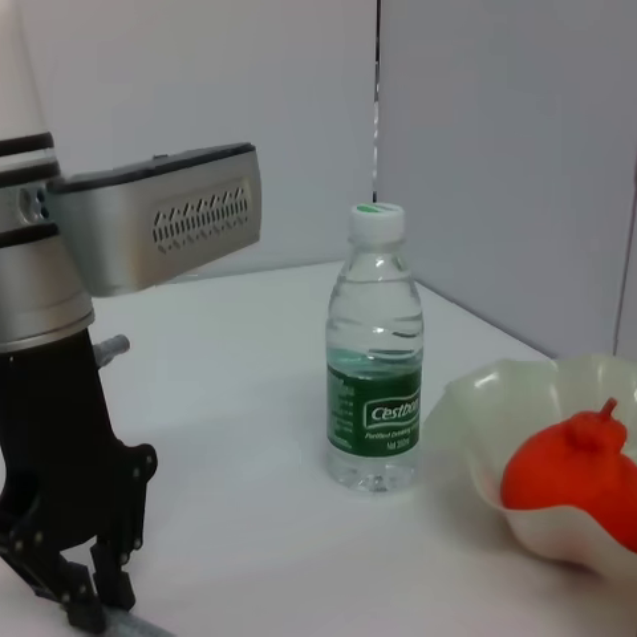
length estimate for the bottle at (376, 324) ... 178 millimetres
